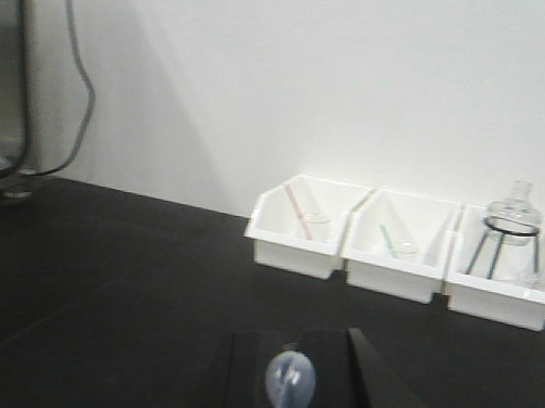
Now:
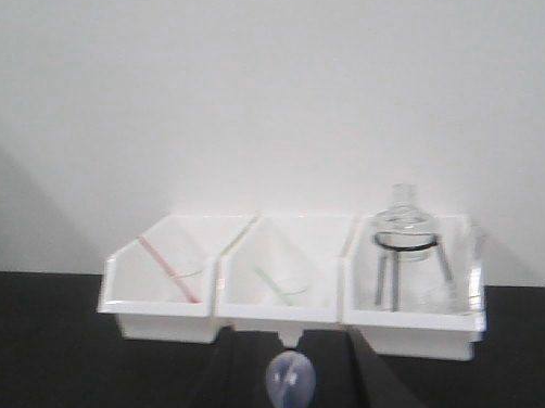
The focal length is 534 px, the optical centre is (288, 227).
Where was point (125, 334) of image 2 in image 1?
[256, 259]
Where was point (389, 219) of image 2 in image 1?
[502, 207]
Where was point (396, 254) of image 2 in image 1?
[501, 236]
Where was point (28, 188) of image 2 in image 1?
[186, 129]
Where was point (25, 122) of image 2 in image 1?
[199, 75]
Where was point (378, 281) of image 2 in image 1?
[478, 256]
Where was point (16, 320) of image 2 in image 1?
[168, 232]
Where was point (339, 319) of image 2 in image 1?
[444, 277]
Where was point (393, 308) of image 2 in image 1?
[488, 277]
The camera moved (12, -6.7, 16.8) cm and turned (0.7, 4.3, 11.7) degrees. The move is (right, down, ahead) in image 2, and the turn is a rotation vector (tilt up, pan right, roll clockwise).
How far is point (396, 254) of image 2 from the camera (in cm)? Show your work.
In image 1: (501, 236)
Lens distortion: small
With the camera's turn undone = (501, 236) rotated by (-0.7, -4.3, -11.7) degrees = (454, 204)
Disparity in x = 454 − 396 = 58 px
Pixels from centre = 454 − 288 = 166 px
Depth = (focal length × move right − pixels from centre × move ahead) / disparity = (534 × 12 − 166 × 16.8) / 58 = (6408 − 2788.8) / 58 = 3619.2 / 58 = 62.4 cm
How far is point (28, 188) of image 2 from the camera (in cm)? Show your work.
In image 1: (186, 129)
Lens distortion: small
With the camera's turn undone = (186, 129) rotated by (-0.7, -4.3, -11.7) degrees = (127, 161)
Disparity in x = 127 − 28 = 99 px
Pixels from centre = 127 − 288 = -161 px
Depth = (focal length × move right − pixels from centre × move ahead) / disparity = (534 × 12 − (-161) × 16.8) / 99 = (6408 − (-2704.8)) / 99 = 9112.8 / 99 = 92.0 cm
